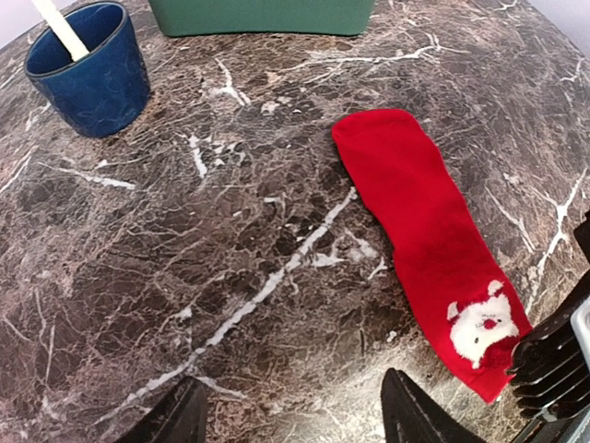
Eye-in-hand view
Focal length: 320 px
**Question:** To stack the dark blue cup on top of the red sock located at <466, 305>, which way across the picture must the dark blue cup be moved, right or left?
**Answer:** Right

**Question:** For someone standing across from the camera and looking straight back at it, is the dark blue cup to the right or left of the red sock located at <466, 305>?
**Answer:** Right

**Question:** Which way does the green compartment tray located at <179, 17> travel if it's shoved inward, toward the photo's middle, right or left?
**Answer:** Right

